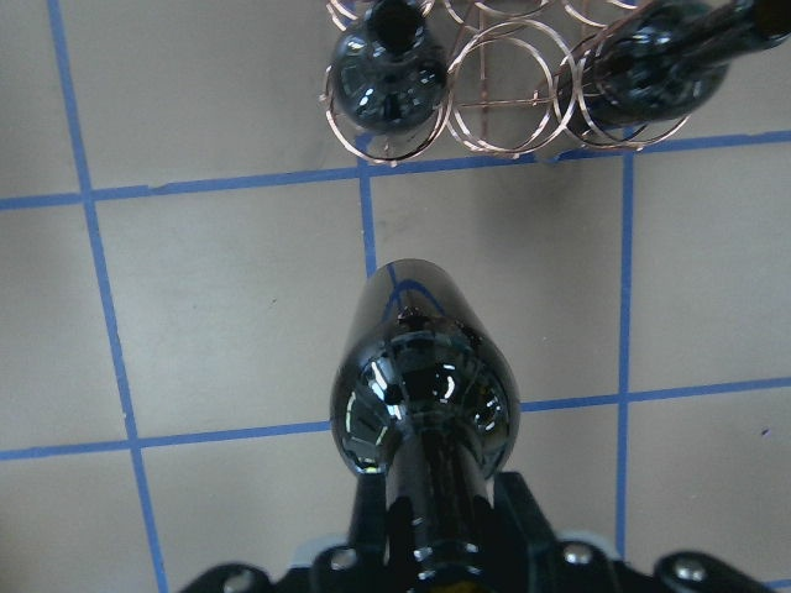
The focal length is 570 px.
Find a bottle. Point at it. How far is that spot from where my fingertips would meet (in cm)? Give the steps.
Where the fingertips would meet: pixel (441, 507), depth ≈ 16.0 cm
Bottle: pixel (388, 61), depth ≈ 25.0 cm
Ahead = object depth - fingertip depth = 25.0 - 16.0 = 9.0 cm
Right of the fingertips ≈ -1.7 cm
Down from the fingertips ≈ -16.2 cm
Straight-line distance = sqrt(ahead^2 + right^2 + down^2) = sqrt(9.0^2 + (-1.7)^2 + (-16.2)^2) = 18.6 cm
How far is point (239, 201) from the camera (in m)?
0.51
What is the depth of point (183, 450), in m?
0.56
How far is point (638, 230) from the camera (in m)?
0.53
